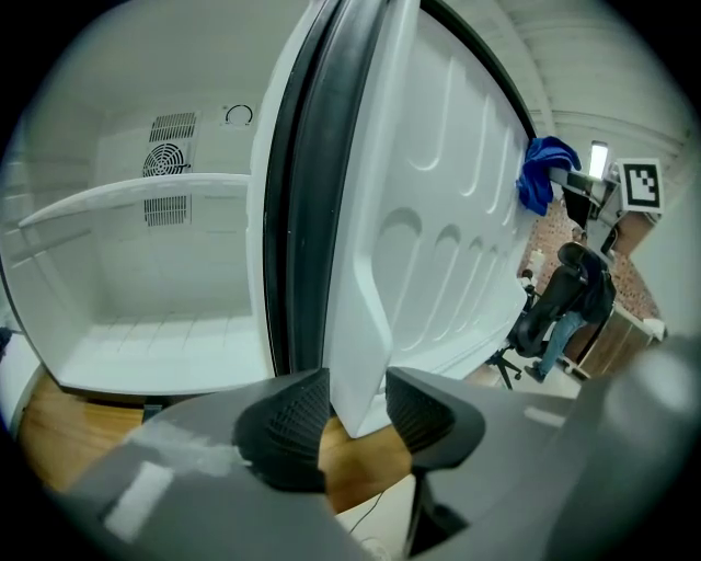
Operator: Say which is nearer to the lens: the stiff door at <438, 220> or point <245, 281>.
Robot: The stiff door at <438, 220>.
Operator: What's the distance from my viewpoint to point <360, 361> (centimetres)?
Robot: 9.8 centimetres.
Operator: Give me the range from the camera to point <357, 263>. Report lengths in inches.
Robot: 3.6 inches.
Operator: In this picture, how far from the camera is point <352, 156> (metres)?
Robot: 0.076 metres.
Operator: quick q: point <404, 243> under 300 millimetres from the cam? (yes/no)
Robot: Yes.
